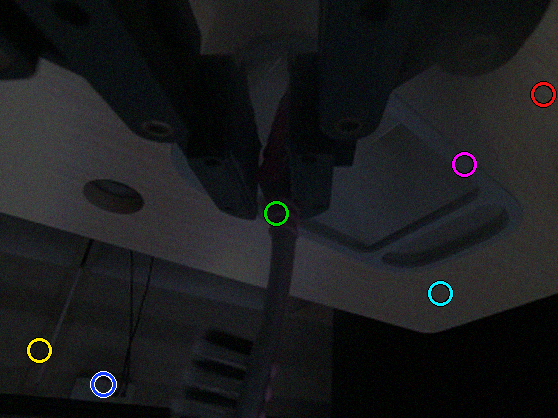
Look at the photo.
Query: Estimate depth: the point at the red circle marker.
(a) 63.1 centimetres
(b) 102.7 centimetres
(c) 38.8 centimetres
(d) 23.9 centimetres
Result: (d)
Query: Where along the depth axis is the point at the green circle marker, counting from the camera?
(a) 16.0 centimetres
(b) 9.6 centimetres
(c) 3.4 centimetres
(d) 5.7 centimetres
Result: (b)
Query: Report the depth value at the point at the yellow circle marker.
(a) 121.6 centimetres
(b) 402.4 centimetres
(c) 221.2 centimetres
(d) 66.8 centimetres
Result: (a)
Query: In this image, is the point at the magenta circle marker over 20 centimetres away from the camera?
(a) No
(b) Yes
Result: (a)
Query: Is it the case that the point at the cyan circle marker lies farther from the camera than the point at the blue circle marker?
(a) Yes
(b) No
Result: (b)
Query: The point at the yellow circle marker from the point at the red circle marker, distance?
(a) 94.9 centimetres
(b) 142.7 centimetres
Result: (b)
